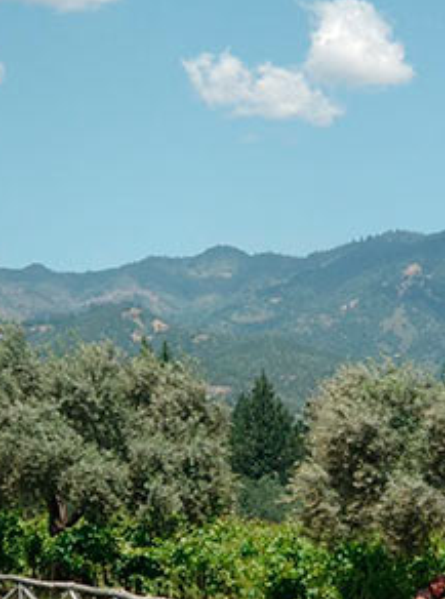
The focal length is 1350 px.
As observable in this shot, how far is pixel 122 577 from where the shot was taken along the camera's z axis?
31819mm

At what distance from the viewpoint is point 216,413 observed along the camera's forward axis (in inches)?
1376

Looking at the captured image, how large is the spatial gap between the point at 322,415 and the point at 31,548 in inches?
459

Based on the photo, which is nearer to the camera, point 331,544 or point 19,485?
point 331,544

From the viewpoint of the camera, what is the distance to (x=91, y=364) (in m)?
33.6

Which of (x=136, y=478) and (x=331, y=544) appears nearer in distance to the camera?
(x=331, y=544)

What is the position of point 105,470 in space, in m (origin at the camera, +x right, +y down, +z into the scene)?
(-2.70, 3.97, 31.18)

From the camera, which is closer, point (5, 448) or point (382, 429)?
point (382, 429)

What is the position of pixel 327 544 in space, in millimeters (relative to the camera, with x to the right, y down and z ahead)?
(2092, 4912, 26795)

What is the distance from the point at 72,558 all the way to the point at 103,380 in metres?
4.39

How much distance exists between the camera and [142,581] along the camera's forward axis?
1232 inches

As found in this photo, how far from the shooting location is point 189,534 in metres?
31.9

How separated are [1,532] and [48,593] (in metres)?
4.99

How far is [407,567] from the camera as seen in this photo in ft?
83.7

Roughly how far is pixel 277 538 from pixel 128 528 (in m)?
4.34

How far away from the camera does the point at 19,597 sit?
2227 cm

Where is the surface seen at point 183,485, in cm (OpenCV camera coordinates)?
(-93, 447, 3233)

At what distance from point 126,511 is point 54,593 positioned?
297 centimetres

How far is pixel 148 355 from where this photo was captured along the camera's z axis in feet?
116

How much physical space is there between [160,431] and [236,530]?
313 cm

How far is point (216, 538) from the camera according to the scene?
103 feet
